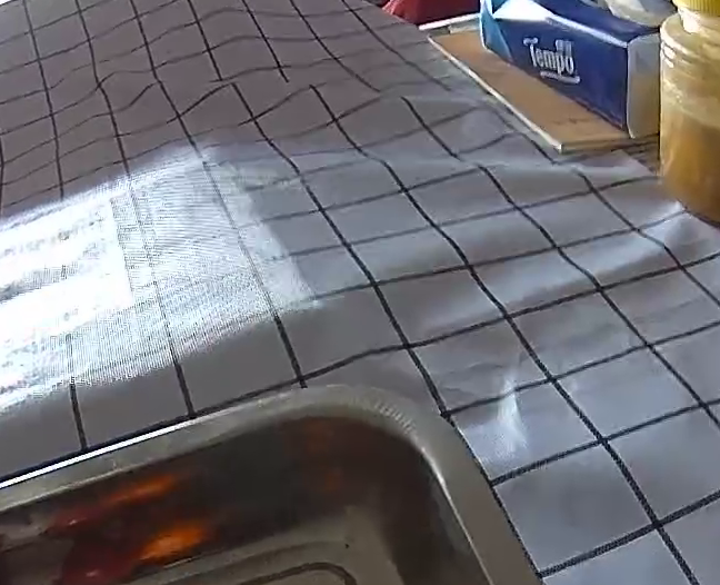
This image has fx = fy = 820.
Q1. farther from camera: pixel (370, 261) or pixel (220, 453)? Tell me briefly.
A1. Pixel (370, 261).

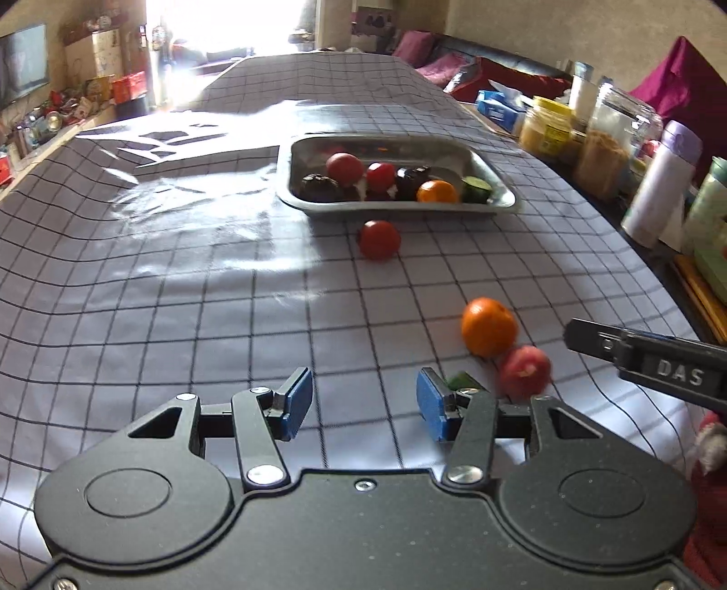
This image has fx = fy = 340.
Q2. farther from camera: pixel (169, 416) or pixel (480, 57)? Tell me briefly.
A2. Pixel (480, 57).

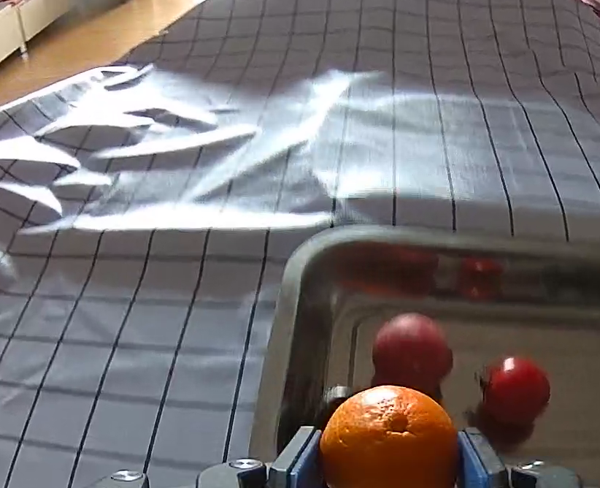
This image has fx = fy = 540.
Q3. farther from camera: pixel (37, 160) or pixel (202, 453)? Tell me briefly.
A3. Pixel (37, 160).

